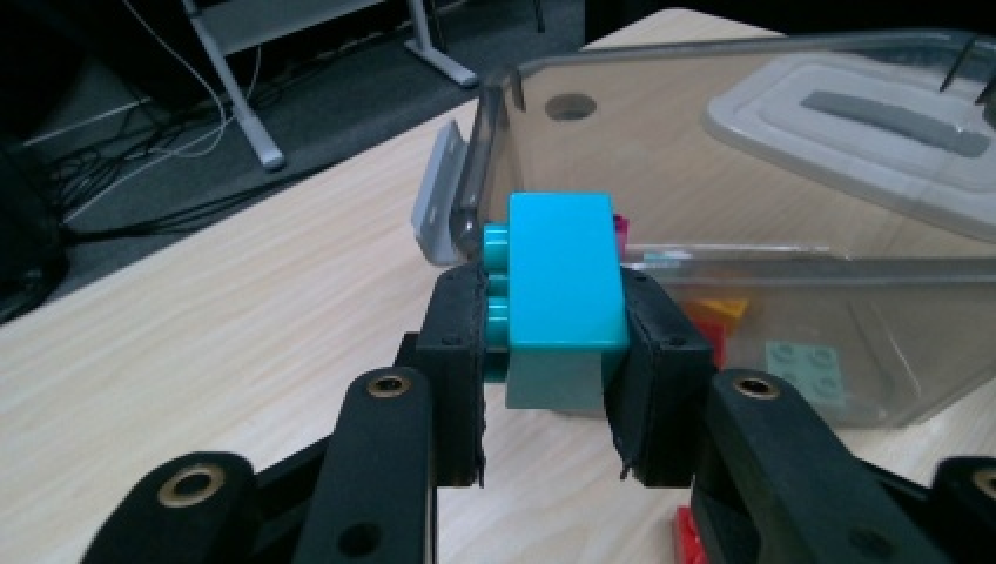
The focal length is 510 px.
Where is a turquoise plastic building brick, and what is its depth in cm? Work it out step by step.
Pixel: (550, 254)
Edges: (488, 303), (622, 298)
Size in the image = sqrt((622 - 488)^2 + (303 - 298)^2) = 134 px
Actual size ≈ 2.4 cm
Distance = focal length * actual size / size in the image = 510 * 2.4 / 134 = 9.1 cm
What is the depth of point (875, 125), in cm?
26.5
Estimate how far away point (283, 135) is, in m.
1.774
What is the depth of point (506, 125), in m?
0.254
